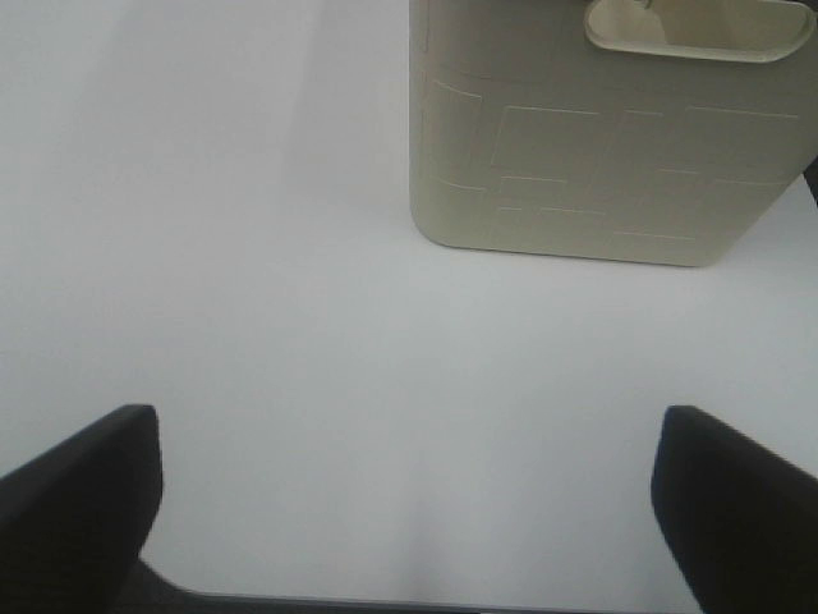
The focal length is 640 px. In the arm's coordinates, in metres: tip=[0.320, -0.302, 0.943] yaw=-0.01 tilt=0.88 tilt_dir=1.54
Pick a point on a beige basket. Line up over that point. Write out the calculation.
Beige basket: pixel (575, 166)
Spot straight below the gripper: (385, 570)
Offset right in the image ≈ 0.094 m
Offset up in the image ≈ 0.184 m
Image right, in the arm's axes = (cos(yaw), sin(yaw)) = (cos(-0.01), sin(-0.01)) = (1.000, -0.010)
Image up, in the arm's axes = (-sin(yaw), cos(yaw)) = (0.010, 1.000)
Move = offset right × image right + offset up × image up = 0.094 × (1.000, -0.010) + 0.184 × (0.010, 1.000) = (0.096, 0.183) m
New position = tip + move = (0.320, -0.302) + (0.096, 0.183) = (0.416, -0.119) m
Length of the move = √(0.096² + 0.183²) = 0.207 m
Lined up to begin with (within 0.02 m)? 0.207 ≥ 0.02, so no
